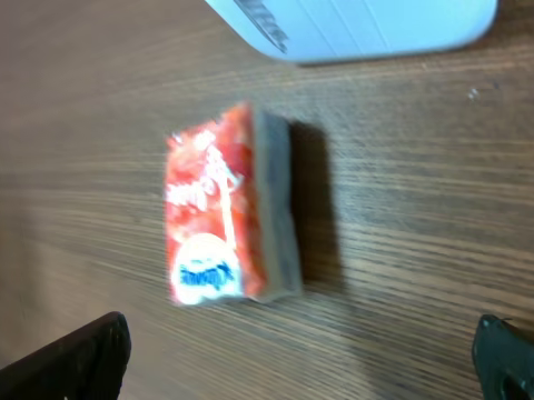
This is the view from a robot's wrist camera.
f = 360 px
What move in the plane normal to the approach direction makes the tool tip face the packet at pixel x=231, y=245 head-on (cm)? left by 2.3 cm, up by 0.7 cm
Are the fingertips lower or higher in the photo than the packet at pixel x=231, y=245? lower
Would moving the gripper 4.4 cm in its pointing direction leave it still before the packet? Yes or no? no
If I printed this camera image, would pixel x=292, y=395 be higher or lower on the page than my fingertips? lower
